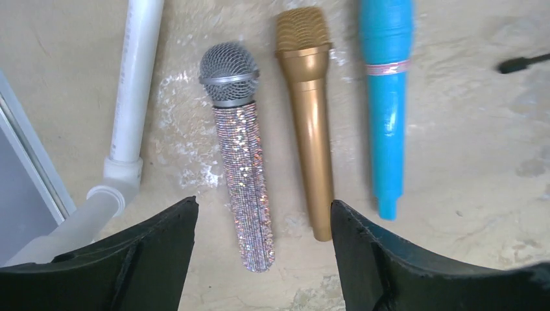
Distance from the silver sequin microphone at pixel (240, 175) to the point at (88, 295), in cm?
19.6 cm
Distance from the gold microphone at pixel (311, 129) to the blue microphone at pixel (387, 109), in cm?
7.1 cm
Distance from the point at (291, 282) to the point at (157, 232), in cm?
30.5 cm
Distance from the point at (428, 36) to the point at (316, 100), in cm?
13.0 cm
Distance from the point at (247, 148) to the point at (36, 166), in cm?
23.9 cm
